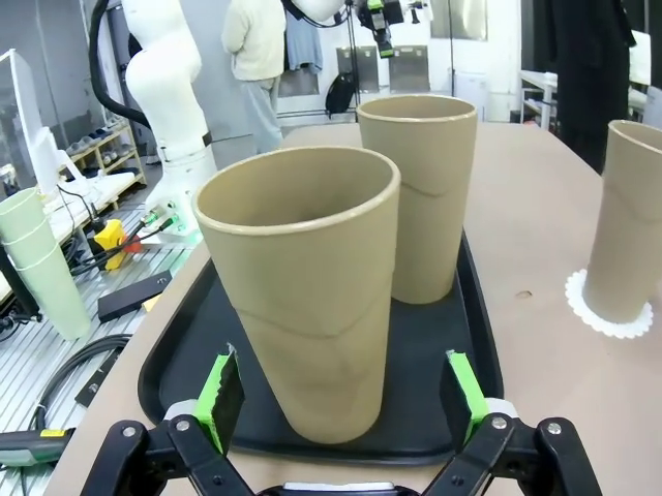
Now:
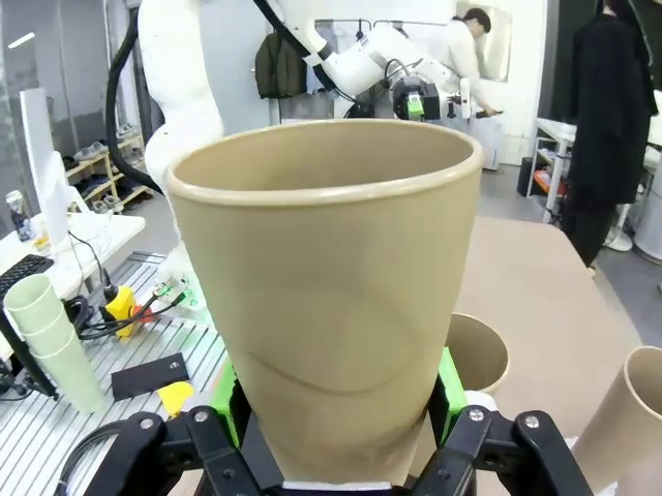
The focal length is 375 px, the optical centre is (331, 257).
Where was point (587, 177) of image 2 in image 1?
[573, 112]
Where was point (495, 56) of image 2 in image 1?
[474, 19]
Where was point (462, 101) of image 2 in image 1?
[423, 4]
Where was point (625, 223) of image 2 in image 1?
hidden
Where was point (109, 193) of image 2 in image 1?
hidden
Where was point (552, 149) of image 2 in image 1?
[539, 98]
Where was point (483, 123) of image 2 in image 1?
[468, 82]
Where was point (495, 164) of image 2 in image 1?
hidden
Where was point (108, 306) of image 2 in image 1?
[96, 236]
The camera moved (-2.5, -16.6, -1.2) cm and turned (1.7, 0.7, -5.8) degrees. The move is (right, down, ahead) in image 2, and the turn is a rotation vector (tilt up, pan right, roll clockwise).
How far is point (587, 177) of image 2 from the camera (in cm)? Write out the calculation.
Same point in image 1: (573, 112)
Lens distortion: too large to triangulate
Depth by eye ≈ 168.8 cm
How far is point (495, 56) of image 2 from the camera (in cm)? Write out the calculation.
Same point in image 1: (474, 19)
Lens distortion: too large to triangulate
Depth by eye ≈ 319.5 cm
